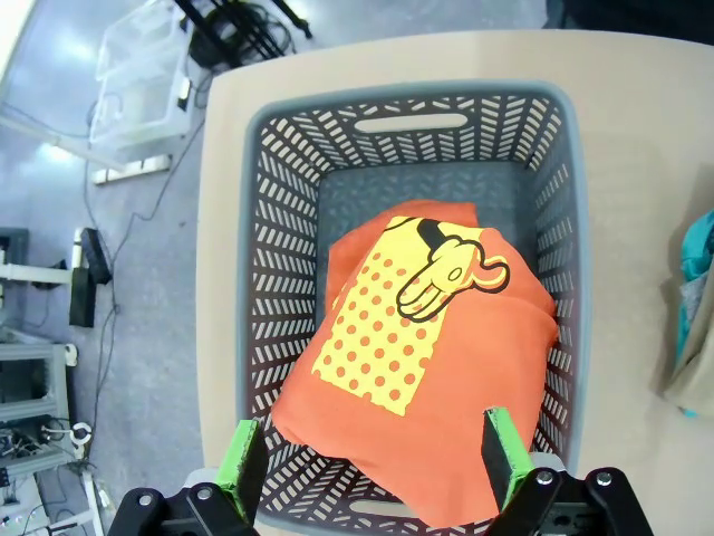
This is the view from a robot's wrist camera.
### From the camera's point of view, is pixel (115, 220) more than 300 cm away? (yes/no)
no

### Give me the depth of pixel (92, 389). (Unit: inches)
approx. 60.4 in

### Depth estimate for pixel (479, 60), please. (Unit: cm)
approx. 34.9 cm

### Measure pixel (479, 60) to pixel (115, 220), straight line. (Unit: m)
approx. 1.687 m

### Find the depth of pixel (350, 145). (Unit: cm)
approx. 32.3 cm

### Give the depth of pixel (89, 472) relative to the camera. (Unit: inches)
approx. 60.2 in

